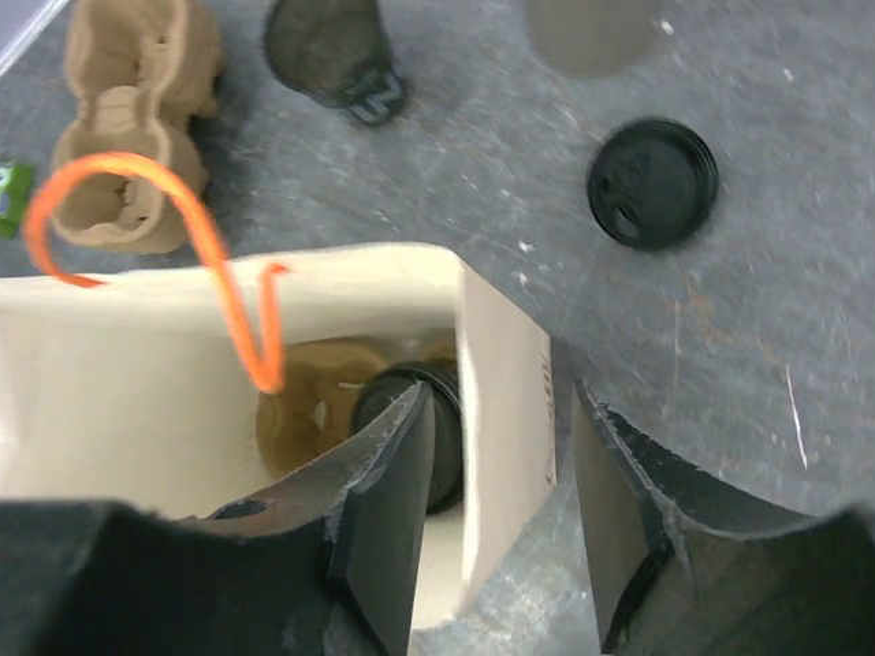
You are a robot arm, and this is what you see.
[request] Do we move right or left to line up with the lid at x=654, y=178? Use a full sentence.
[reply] To line up with the lid at x=654, y=178, the gripper must shift right.
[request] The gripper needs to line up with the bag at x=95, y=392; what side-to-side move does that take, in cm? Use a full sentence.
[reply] I need to move sideways to line up with the bag at x=95, y=392, and the move is 20.0 cm to the left.
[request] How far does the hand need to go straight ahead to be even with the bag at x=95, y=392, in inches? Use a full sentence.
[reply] The forward offset of the bag at x=95, y=392 from the gripper's fingertips along the gripper's axis is 3.0 in.
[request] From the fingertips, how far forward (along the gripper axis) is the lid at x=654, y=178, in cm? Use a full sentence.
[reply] Along the gripper's pointing direction, the lid at x=654, y=178 lies ahead of the fingertips by 27.6 cm.
